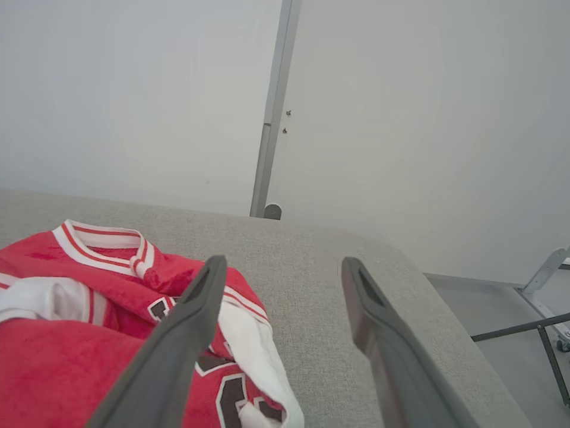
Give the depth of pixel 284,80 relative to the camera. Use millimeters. 605 mm
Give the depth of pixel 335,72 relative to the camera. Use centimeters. 61.7 cm
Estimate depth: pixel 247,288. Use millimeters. 245 mm
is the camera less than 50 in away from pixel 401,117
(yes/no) Yes
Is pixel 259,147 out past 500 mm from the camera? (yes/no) Yes
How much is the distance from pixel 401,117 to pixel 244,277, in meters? 0.556 m
